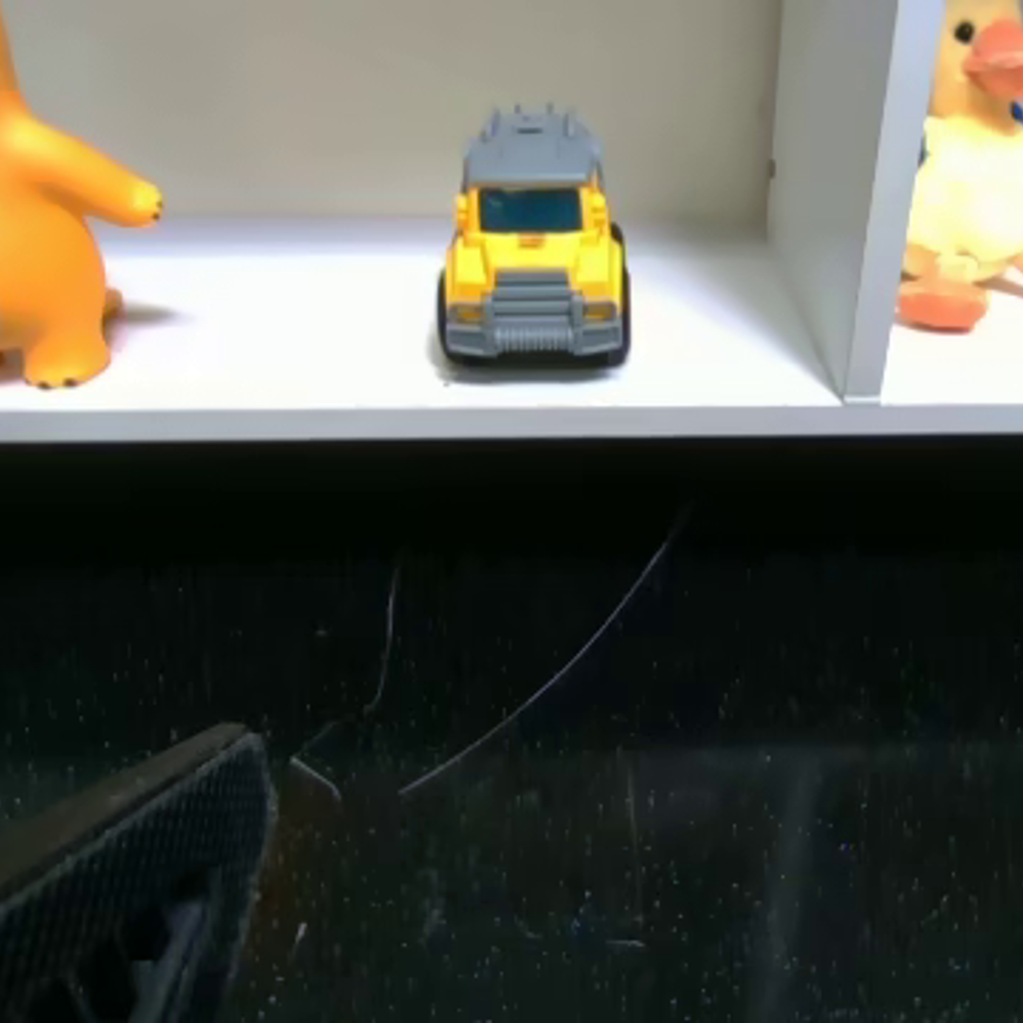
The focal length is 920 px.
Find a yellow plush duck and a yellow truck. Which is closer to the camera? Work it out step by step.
Yellow plush duck: at (978, 183), depth: about 33.6 cm
Yellow truck: at (538, 271), depth: about 28.0 cm
Comparison: 28.0 < 33.6
Closer to the camera: yellow truck
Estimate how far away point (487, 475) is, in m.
0.437
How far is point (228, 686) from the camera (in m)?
0.321
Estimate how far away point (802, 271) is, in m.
0.350
